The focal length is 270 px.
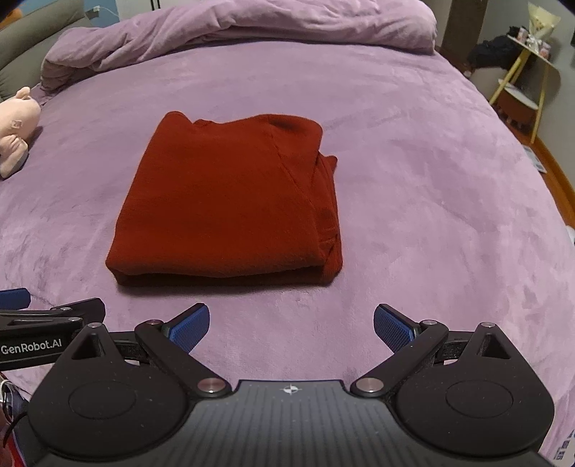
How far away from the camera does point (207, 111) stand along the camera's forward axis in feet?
1.371

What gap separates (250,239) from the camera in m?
0.223

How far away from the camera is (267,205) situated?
0.234 metres

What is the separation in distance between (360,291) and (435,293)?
0.243ft

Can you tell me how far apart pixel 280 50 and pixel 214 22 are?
0.275 meters

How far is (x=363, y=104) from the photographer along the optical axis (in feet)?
1.378

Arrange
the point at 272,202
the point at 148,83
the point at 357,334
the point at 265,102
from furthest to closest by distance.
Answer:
the point at 148,83
the point at 265,102
the point at 272,202
the point at 357,334

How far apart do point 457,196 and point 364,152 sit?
0.140 m

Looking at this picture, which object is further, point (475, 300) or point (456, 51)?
point (456, 51)

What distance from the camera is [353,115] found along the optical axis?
0.399 metres

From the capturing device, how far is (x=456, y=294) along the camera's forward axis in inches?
8.69

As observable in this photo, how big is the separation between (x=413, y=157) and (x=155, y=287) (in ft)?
1.191

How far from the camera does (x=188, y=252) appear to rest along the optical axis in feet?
0.714

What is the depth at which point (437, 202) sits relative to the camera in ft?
0.953

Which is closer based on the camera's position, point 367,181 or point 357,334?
point 357,334

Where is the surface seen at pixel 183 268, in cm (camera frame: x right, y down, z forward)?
(-9.2, 2.2, 21.7)

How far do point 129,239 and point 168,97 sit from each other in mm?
411

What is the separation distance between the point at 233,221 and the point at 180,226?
4.9cm

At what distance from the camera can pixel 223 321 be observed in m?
0.219

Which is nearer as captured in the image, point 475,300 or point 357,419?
point 357,419

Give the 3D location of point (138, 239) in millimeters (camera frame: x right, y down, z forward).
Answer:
(-143, -4, 223)

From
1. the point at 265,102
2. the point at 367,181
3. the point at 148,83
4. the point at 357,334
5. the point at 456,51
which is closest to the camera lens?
the point at 357,334

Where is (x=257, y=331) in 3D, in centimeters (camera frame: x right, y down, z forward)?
(-2.8, 7.3, 21.4)
